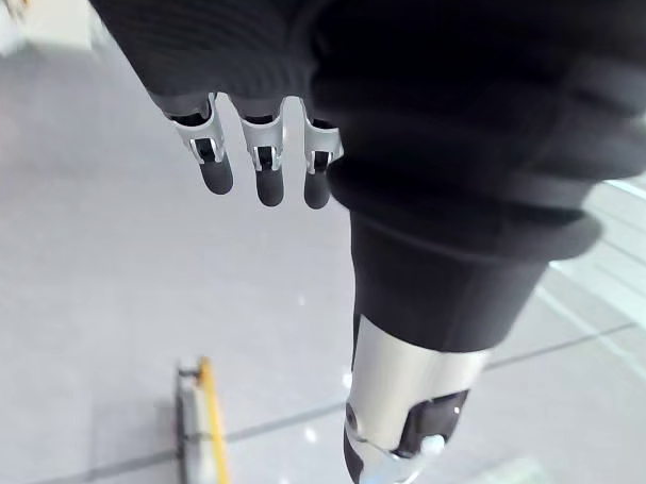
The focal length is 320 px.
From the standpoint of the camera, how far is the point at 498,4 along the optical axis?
0.036m

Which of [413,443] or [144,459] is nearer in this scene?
[413,443]

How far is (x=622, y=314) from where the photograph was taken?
105.8 centimetres

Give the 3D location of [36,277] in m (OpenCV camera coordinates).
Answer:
(-0.553, 0.068, 0.634)

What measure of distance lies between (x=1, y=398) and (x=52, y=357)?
0.079 meters

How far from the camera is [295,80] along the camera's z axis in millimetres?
59

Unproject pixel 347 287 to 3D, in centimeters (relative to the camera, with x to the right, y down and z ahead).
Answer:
(7.0, 13.0, 89.9)

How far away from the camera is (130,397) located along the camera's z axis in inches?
20.05

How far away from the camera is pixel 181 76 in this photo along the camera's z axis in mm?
66

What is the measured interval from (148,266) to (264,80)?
30.97 inches

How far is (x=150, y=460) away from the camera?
1.473 ft

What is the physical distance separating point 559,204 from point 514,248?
0.010 m

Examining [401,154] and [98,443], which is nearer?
[401,154]

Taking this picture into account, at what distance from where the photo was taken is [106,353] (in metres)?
0.555

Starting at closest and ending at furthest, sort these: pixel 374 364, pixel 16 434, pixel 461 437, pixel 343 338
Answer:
pixel 374 364 → pixel 16 434 → pixel 461 437 → pixel 343 338

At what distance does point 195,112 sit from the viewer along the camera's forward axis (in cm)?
9.9

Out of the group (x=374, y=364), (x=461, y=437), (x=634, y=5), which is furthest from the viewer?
(x=461, y=437)

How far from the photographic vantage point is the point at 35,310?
578 mm

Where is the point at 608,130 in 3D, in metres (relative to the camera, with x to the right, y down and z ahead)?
(0.039, -0.015, 0.043)

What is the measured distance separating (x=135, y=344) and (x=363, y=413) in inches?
23.57

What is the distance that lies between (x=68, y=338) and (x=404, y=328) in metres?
0.668

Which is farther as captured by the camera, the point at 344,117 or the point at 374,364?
the point at 374,364

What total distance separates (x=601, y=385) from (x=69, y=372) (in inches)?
45.25
